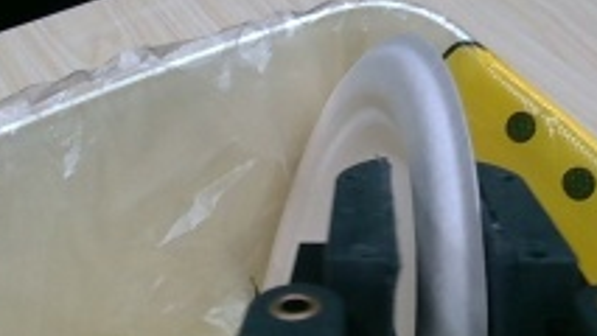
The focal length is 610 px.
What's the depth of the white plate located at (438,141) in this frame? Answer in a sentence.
Measured from the camera, the white plate located at (438,141) is 90mm away.
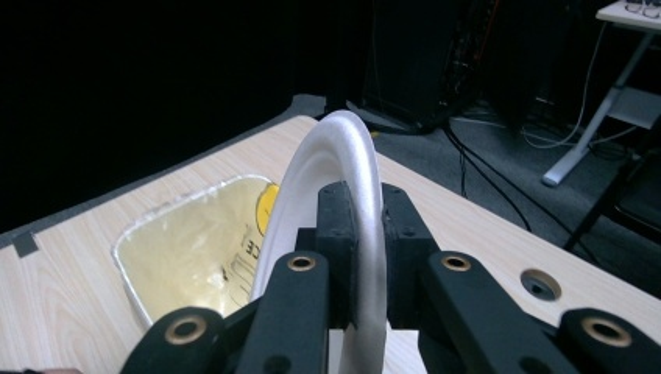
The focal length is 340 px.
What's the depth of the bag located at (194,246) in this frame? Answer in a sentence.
Measured from the camera, the bag located at (194,246) is 358mm away.
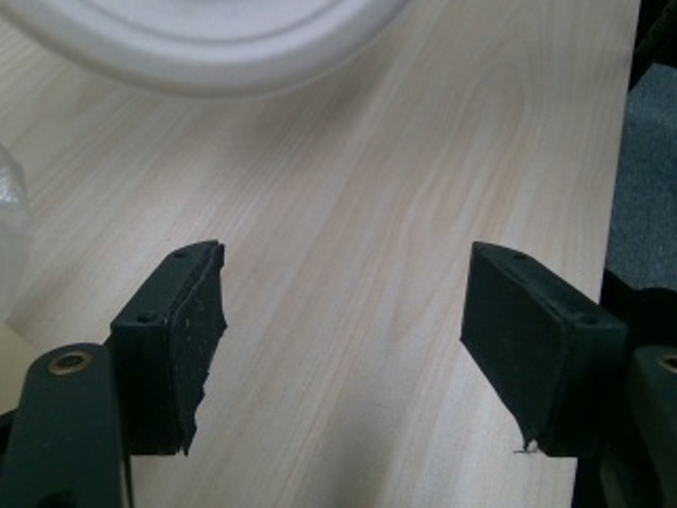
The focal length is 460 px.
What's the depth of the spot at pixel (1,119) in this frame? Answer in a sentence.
Measured from the camera, the spot at pixel (1,119) is 207mm away.
